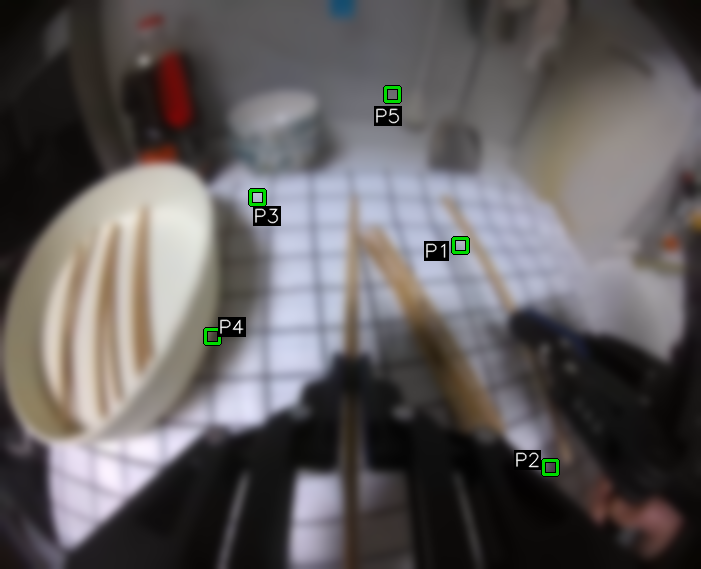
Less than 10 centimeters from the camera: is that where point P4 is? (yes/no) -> no
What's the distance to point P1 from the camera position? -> 29.2 centimeters
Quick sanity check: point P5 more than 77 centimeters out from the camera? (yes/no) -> no
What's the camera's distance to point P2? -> 16.1 centimeters
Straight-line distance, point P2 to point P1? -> 26.4 centimeters
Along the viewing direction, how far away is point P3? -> 28.3 centimeters
